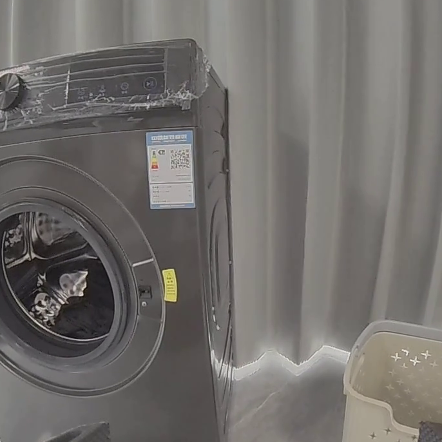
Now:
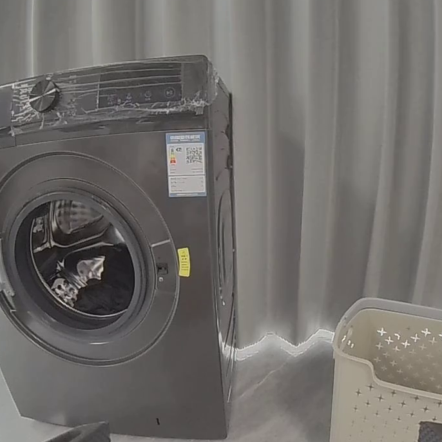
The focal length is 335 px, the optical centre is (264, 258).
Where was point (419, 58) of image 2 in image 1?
[433, 53]
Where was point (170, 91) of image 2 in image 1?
[151, 82]
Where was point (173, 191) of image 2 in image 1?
[156, 202]
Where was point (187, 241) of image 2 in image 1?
[173, 259]
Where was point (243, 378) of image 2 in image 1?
[241, 401]
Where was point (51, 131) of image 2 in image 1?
[17, 132]
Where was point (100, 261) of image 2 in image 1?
[83, 275]
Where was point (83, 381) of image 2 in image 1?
[64, 411]
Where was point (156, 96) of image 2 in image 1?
[134, 89]
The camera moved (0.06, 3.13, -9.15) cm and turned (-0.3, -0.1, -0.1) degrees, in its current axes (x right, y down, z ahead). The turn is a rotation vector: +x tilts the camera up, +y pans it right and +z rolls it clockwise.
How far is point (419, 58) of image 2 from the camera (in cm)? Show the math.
In image 1: (433, 53)
Lens distortion: too large to triangulate
Depth by eye ≈ 87.1 cm
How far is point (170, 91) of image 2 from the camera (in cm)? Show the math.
In image 1: (151, 82)
Lens distortion: too large to triangulate
Depth by eye ≈ 49.9 cm
